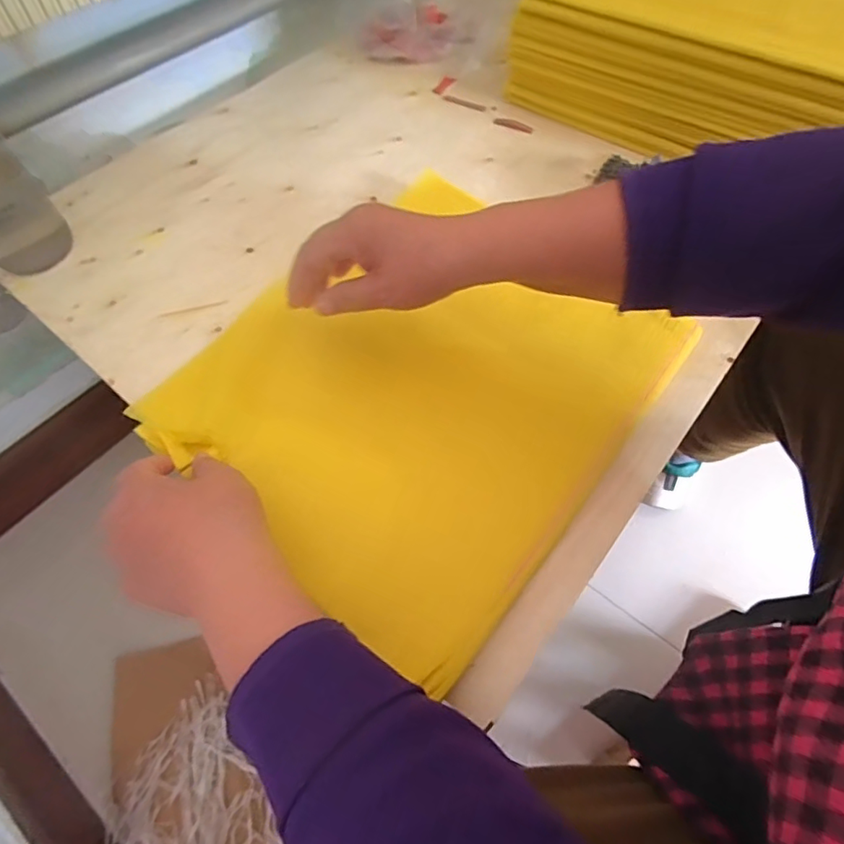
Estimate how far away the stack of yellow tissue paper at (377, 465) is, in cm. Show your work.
Edges: (696, 323), (426, 691)
Physical span ≈ 34.9 cm
Apparent span = √((696 - 426)² + (691 - 323)²) = 456 px
Focal length ≈ 510 px
Distance from the camera = focal length · physical span / apparent span = 510 · 34.9 / 456 = 39.0 cm
